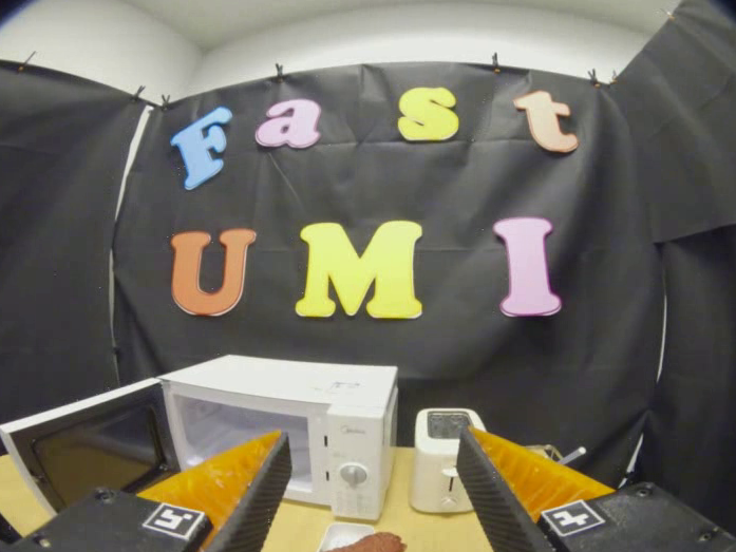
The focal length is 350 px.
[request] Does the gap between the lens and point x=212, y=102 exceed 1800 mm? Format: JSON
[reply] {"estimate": false}
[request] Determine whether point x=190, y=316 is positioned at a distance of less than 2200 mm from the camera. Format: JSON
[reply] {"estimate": true}
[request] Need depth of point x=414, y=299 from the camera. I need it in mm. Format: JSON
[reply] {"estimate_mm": 901}
